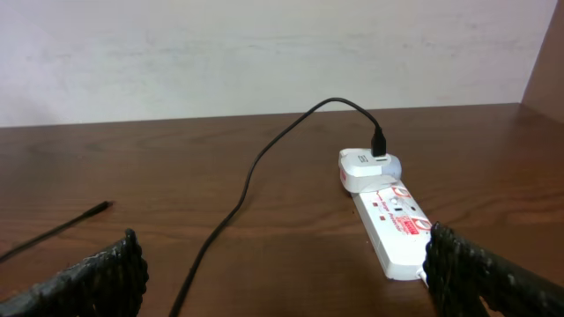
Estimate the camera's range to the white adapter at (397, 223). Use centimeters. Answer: 29.6
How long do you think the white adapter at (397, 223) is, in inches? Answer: 6.2
